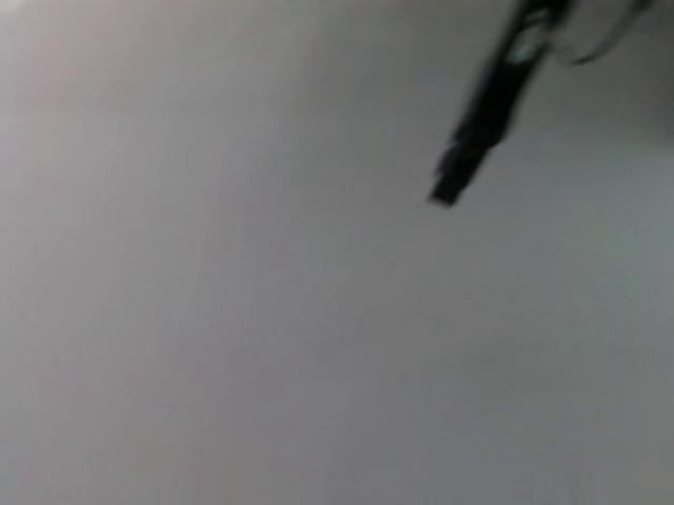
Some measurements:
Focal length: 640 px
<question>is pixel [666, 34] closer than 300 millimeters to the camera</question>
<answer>Nope</answer>
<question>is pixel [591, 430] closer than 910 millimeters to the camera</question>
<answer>Yep</answer>
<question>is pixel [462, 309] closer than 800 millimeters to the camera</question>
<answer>Yep</answer>
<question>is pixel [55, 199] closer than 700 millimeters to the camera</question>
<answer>Yep</answer>
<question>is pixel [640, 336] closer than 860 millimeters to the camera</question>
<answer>Yep</answer>
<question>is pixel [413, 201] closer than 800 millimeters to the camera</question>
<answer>Yep</answer>
